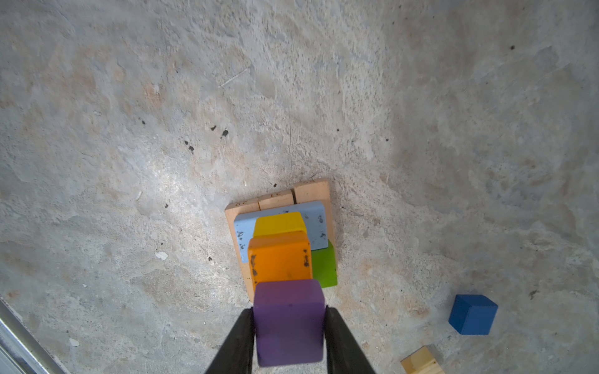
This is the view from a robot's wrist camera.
Query: Suppose the lens faces south horizontally: is the dark-blue cube seen at x=475, y=309 more to the east or west of the image centre? Answer in JSON.
Result: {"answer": "west"}
Query: Pulled directly away from the camera, would the orange bar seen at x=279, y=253 lead the way ahead of the dark-blue cube seen at x=475, y=309? Answer in JSON.
Result: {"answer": "no"}
Query: Using a depth slice that isolates whichever of the orange bar and the dark-blue cube seen at x=475, y=309 is nearer, would the slice contain the dark-blue cube seen at x=475, y=309? Answer in JSON.
Result: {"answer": "no"}
Query: Sweeping your eyes across the image from right to left, which do you reach first, the dark-blue cube seen at x=475, y=309 or the orange bar? Answer in JSON.
Result: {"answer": "the dark-blue cube"}
